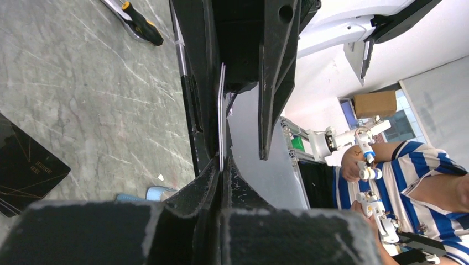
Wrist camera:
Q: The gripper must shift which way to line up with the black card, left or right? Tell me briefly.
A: I'd say left.
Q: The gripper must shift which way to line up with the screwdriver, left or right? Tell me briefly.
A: I'd say left.
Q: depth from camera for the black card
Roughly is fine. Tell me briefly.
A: 22 centimeters from the camera.
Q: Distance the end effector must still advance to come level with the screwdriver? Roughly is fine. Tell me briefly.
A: 30 centimeters ahead.
